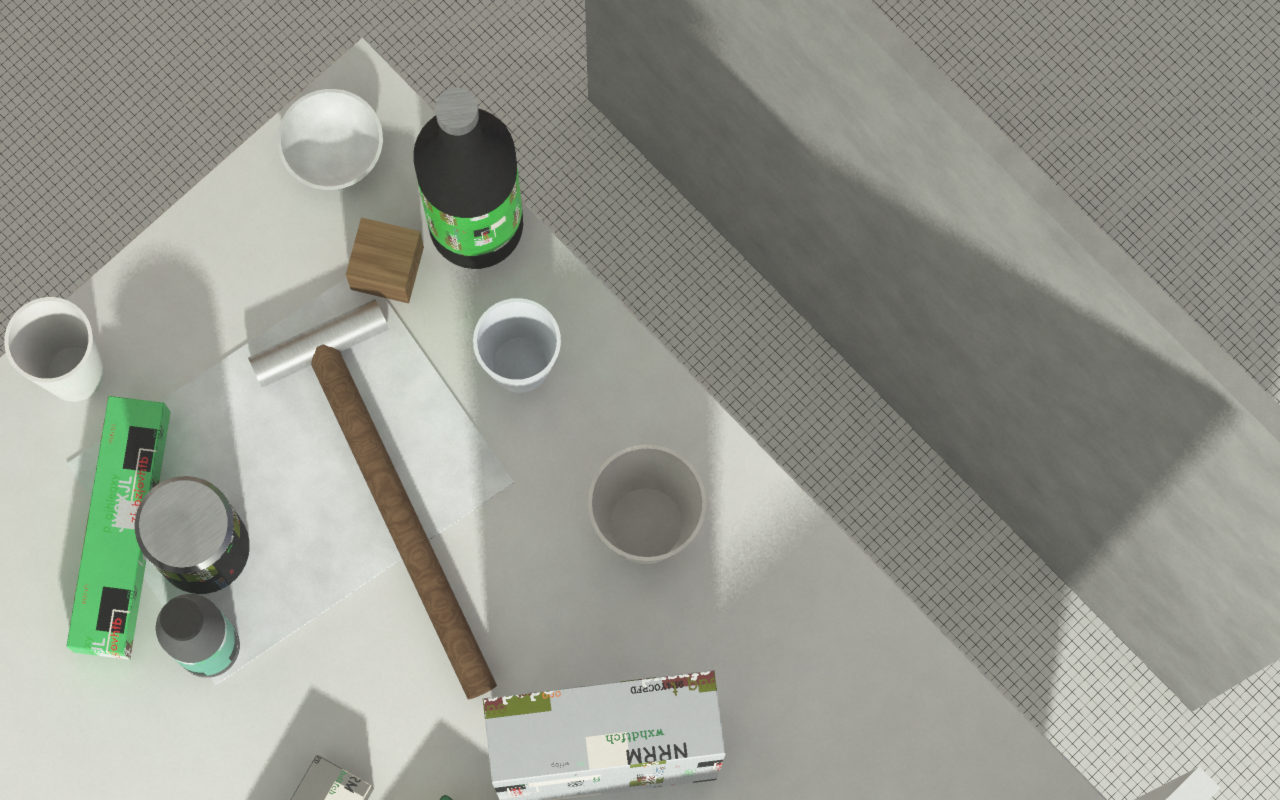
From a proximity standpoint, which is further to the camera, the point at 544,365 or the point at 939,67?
the point at 939,67

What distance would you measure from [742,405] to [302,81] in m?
0.581

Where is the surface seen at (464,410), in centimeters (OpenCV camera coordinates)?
(-13.9, 0.8, 240.0)

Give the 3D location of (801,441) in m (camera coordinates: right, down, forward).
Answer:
(0.167, 0.043, 3.136)

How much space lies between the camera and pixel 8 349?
7.520 feet

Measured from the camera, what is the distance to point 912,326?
2836mm

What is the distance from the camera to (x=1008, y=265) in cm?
245.2

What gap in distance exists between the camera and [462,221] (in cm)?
228.8

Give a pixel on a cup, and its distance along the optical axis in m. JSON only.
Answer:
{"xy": [517, 343], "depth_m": 2.408}

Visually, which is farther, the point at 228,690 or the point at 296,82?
the point at 296,82

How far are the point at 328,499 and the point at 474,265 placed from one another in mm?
219

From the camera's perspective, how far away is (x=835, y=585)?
2373 mm

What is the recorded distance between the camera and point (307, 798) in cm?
229.8

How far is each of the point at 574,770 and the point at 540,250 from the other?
0.480 m

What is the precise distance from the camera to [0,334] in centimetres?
315.4

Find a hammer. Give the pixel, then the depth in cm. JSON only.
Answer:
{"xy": [380, 474], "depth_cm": 236.0}

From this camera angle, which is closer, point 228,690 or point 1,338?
point 228,690

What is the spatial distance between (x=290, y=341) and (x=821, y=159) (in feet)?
1.775

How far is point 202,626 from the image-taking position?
2.227 m
